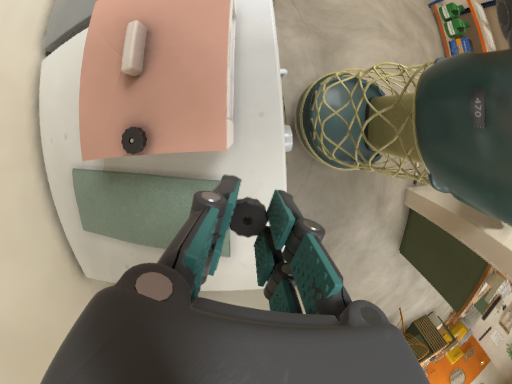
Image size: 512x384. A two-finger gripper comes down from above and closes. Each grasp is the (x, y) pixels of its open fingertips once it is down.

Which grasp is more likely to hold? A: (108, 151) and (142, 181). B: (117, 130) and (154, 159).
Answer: B

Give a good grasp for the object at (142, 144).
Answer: [[135, 116], [139, 162]]

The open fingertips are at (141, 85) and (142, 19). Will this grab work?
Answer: Yes

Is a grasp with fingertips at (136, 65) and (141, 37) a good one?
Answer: No

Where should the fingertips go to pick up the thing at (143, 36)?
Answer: [[117, 58], [161, 46]]

